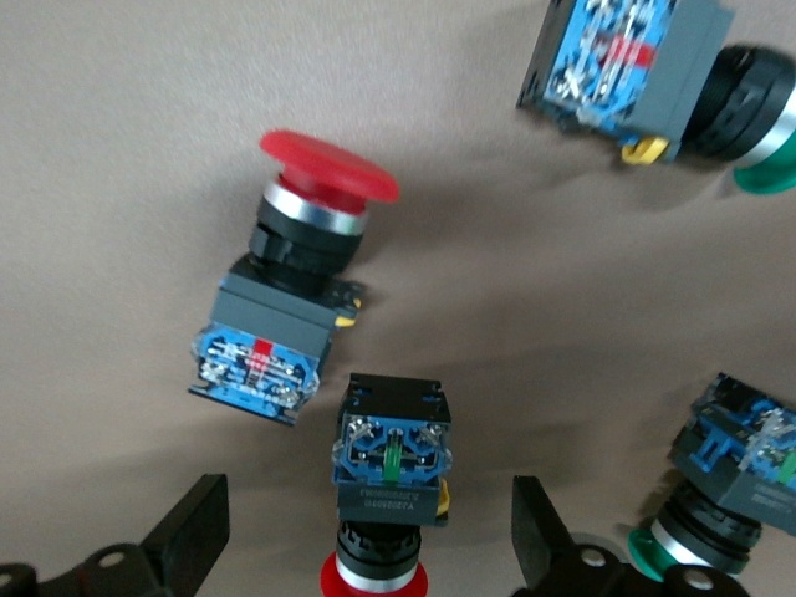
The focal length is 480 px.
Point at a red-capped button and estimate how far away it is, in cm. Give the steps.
Location: (336, 179)
Edges: (262, 149), (392, 201)
Size in the image = √((392 − 262)² + (201 − 149)²) = 140 px
Actual size ≈ 3.5 cm
Distance from the camera = focal length × actual size ÷ size in the image = 480 × 3.5 ÷ 140 = 12.0 cm
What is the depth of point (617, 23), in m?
0.114
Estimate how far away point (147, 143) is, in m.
0.146
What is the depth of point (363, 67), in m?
0.142
